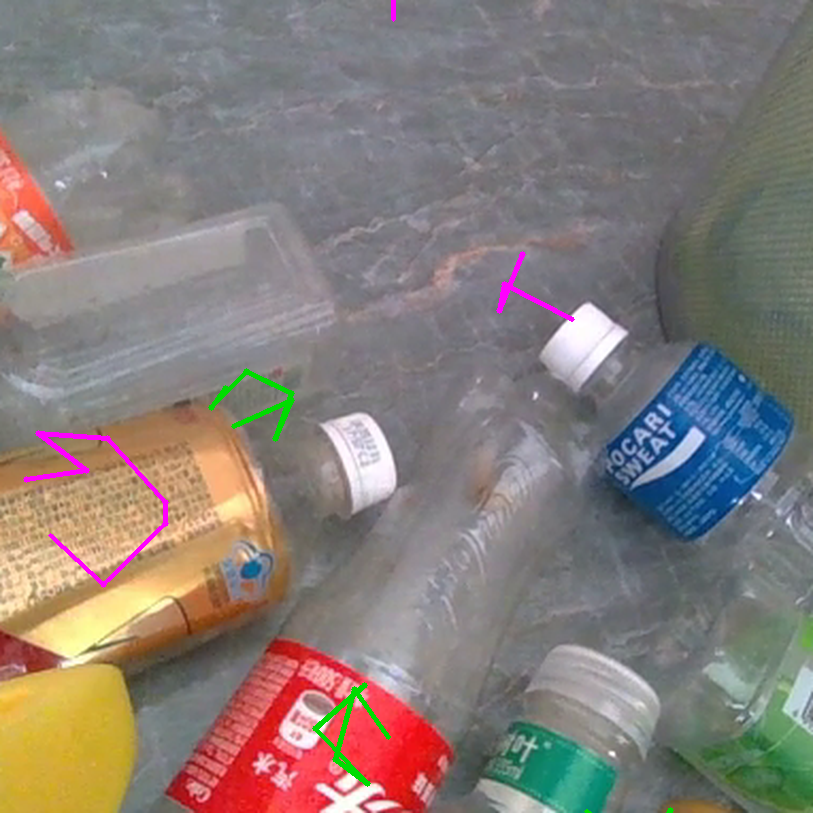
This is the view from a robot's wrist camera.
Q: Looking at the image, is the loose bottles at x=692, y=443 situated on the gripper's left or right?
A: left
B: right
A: B
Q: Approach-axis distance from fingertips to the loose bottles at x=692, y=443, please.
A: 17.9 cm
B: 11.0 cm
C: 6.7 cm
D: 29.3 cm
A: A
